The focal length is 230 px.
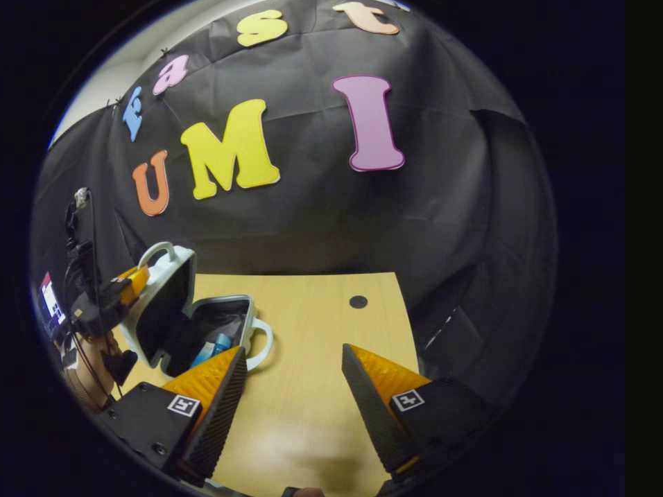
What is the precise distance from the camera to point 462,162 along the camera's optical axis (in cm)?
60.2

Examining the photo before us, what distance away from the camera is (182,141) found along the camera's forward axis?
615 mm

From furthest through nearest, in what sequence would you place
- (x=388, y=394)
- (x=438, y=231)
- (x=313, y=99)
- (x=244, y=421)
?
(x=438, y=231), (x=313, y=99), (x=244, y=421), (x=388, y=394)

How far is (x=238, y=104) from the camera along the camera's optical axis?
1.821 feet

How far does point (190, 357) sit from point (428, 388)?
1.930ft

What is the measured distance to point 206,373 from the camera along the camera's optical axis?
9.3cm

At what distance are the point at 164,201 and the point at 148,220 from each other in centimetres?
16.7

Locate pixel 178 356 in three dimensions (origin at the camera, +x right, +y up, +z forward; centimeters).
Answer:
(-38.1, -31.2, 42.1)

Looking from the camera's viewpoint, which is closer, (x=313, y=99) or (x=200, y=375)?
(x=200, y=375)

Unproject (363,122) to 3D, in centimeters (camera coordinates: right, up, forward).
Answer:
(11.0, 41.6, 56.9)

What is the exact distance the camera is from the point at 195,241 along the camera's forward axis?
80.7 cm

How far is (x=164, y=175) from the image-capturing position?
0.683m

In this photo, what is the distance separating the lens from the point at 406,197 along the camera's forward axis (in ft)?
2.212

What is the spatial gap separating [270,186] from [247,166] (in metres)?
0.109

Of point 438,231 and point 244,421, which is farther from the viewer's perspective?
point 438,231

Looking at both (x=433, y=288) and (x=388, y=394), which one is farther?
(x=433, y=288)

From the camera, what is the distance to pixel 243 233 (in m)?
0.773

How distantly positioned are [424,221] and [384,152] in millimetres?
275

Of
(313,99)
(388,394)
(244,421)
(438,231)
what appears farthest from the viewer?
(438,231)

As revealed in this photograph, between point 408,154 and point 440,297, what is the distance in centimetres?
61.6

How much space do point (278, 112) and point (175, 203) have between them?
559 millimetres

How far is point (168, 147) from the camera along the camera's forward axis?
62.8 cm

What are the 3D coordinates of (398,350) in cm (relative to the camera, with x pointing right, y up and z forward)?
(17.5, -27.1, 48.9)
